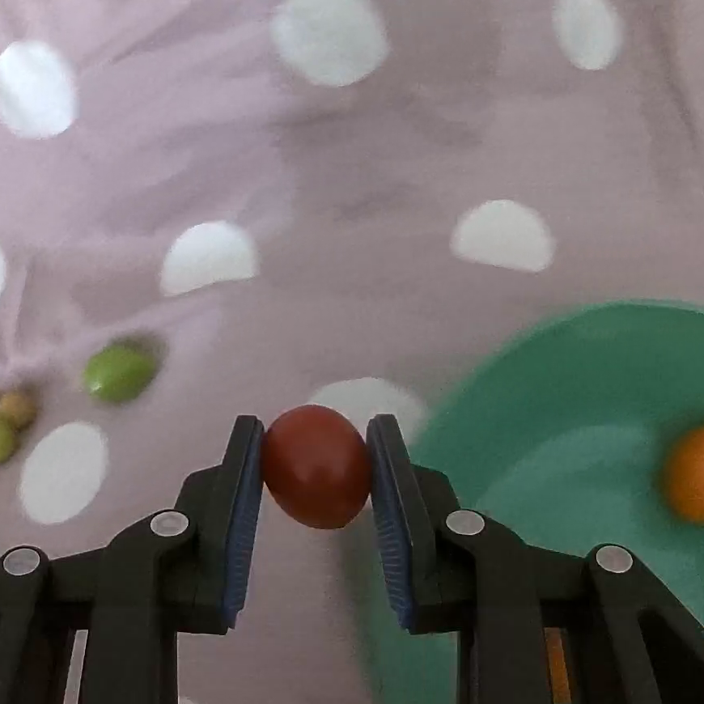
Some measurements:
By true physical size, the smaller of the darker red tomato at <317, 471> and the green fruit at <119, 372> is the darker red tomato.
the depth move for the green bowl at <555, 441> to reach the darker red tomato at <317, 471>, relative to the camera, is closer
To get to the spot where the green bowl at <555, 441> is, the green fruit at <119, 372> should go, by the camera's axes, 9.0 inches right, 0.8 inches down and 3.0 inches back.
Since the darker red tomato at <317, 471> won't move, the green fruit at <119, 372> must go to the right in the image to meet it.
